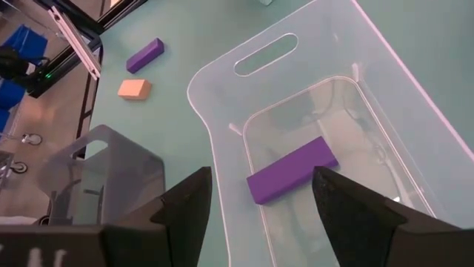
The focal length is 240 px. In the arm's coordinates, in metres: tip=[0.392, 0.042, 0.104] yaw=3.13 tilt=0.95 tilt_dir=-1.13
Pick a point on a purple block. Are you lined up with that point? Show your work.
Purple block: at (289, 173)
Spot straight below the gripper: (319, 209)
Offset right in the picture ~ -0.016 m
Offset up in the picture ~ 0.027 m
Picture right, in the arm's axes = (cos(yaw), sin(yaw)) = (cos(3.13), sin(3.13)) = (-1.000, 0.012)
Picture up, in the arm's axes = (-sin(yaw), cos(yaw)) = (-0.012, -1.000)
Move = offset right * picture right + offset up * picture up = -0.016 * (-1.000, 0.012) + 0.027 * (-0.012, -1.000) = (0.016, -0.027) m
Goal = tip + move = (0.392, 0.042) + (0.016, -0.027) = (0.408, 0.015) m
Length of the move = sqrt(0.016**2 + (-0.027)**2) = 0.031 m
Lined up (within 0.02 m)? 0.031 >= 0.02, so no
